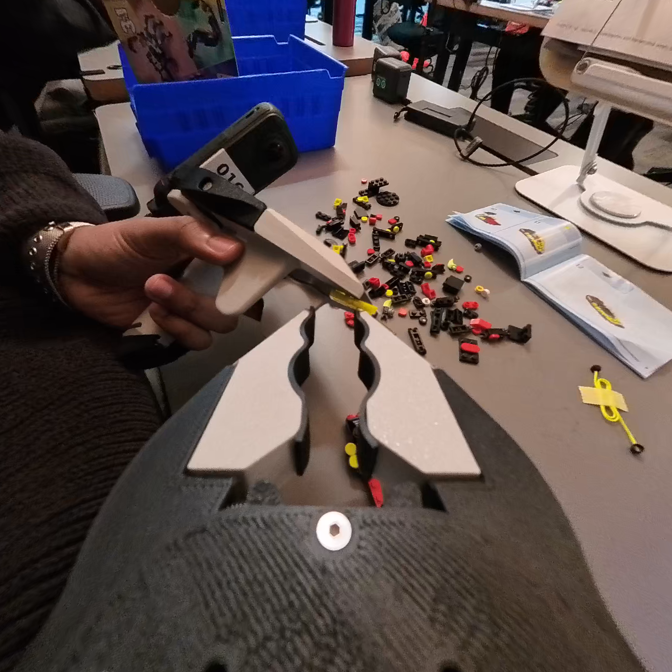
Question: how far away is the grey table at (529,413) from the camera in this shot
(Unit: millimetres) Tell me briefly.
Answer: 225 mm, roughly.

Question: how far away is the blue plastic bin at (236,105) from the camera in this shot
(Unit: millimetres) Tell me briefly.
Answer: 373 mm, roughly.

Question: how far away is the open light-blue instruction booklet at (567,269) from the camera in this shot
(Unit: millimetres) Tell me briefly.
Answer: 319 mm, roughly.

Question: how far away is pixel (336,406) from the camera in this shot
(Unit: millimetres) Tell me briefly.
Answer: 222 mm, roughly.

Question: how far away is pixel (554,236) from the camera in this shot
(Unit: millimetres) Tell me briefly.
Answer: 324 mm, roughly.

